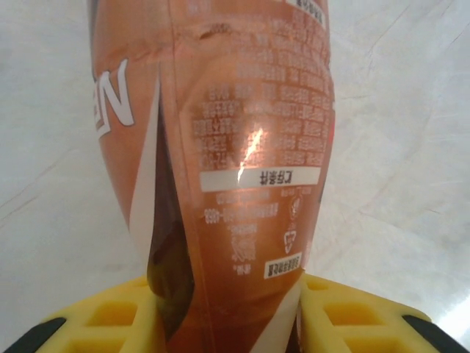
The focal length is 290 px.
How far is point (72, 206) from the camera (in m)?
0.137
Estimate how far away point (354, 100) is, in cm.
14.1
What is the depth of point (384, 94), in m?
0.141
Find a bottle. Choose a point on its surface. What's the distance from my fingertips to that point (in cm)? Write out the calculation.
Where the fingertips would meet: pixel (233, 286), depth ~ 9.3 cm
Bottle: pixel (235, 162), depth ~ 5.6 cm
Ahead = object depth - fingertip depth = 5.6 - 9.3 = -3.7 cm
Right of the fingertips ~ 0.0 cm
Down from the fingertips ~ -3.8 cm
Distance = sqrt(ahead**2 + right**2 + down**2) = sqrt((-3.7)**2 + 0.0**2 + (-3.8)**2) = 5.3 cm
